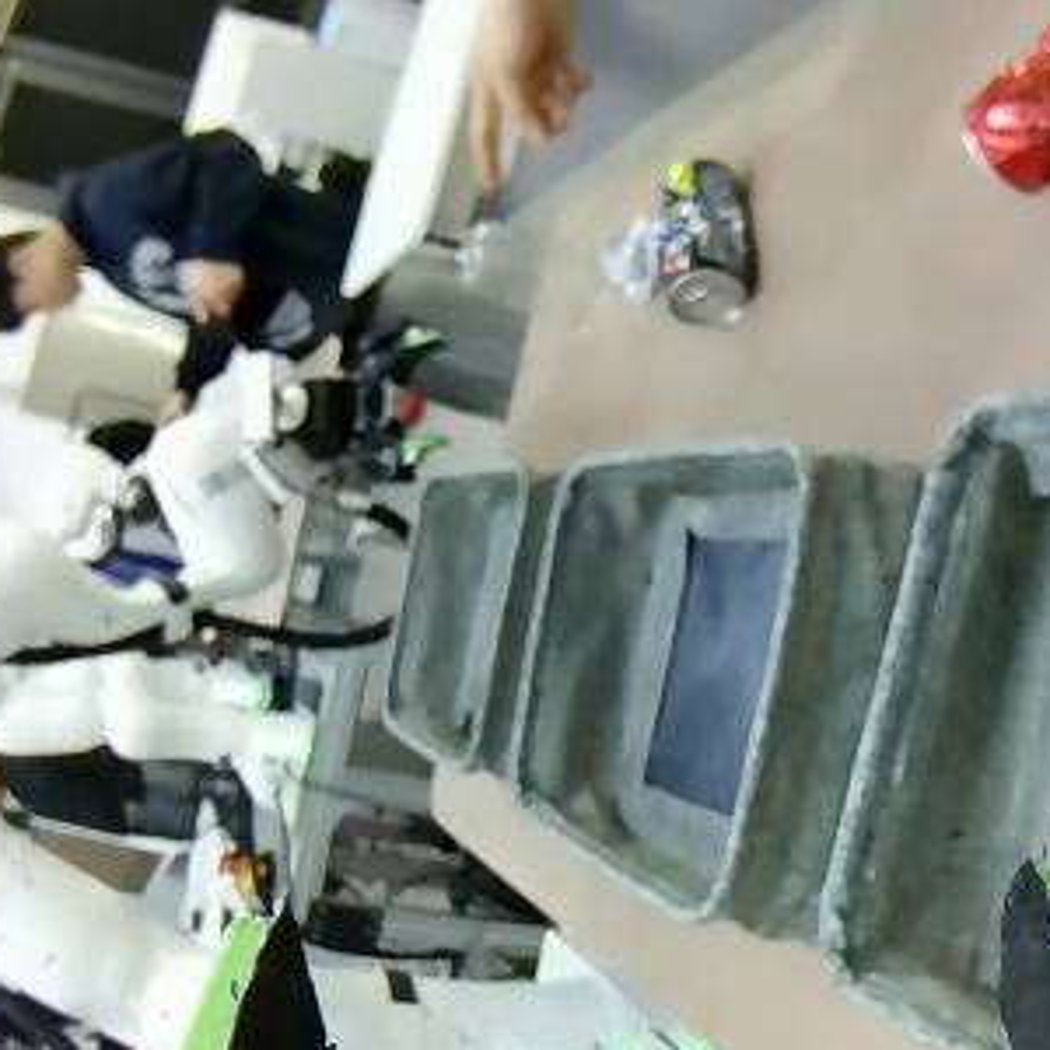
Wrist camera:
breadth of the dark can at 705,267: 0.06m
